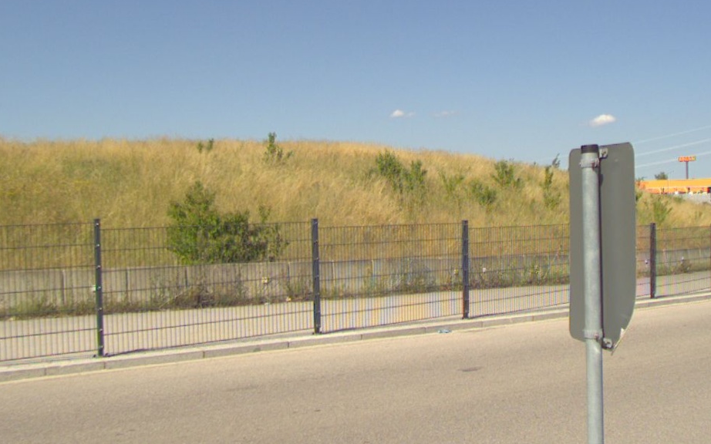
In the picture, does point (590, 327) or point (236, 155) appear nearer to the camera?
point (590, 327)

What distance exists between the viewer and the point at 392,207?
24445 mm

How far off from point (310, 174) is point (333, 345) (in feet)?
53.2

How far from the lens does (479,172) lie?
3586 cm

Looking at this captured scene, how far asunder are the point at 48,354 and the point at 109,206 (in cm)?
1029

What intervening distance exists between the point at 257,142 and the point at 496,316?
23.0 meters

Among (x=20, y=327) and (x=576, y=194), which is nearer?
(x=20, y=327)

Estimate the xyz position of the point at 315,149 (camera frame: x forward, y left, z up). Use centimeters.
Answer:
(3045, 161, 276)

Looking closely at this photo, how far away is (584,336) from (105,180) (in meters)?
14.0

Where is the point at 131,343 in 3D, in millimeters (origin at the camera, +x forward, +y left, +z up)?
(8925, 2600, -1354)

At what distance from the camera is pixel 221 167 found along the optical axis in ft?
75.1

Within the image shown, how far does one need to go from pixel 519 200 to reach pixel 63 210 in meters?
18.2

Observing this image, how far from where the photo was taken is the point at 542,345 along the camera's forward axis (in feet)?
28.6

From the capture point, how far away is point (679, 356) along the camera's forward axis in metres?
8.26

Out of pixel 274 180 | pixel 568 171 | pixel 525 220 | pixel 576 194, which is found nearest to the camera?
pixel 274 180

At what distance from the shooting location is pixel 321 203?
22.3 m

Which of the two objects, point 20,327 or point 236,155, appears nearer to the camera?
point 20,327

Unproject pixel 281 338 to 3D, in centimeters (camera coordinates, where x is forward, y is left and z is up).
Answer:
(865, 84, -126)

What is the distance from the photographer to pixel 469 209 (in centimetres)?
2756

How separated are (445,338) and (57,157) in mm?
17974

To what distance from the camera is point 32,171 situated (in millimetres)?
21016

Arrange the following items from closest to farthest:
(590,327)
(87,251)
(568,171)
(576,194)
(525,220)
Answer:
1. (590,327)
2. (87,251)
3. (525,220)
4. (576,194)
5. (568,171)

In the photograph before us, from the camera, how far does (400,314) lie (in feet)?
37.9
